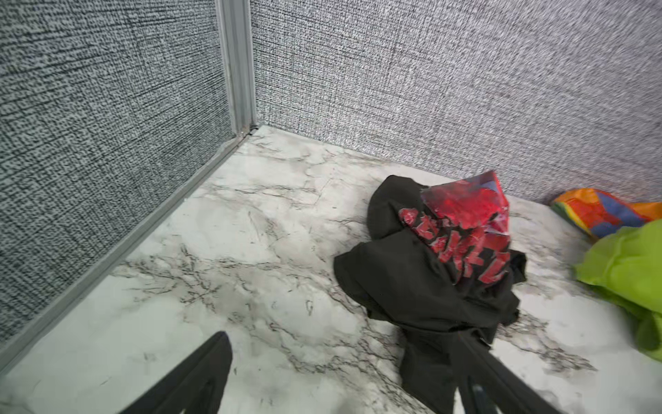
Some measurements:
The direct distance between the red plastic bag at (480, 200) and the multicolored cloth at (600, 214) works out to 15.7 inches.
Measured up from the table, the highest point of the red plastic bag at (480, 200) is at 4.8 inches.
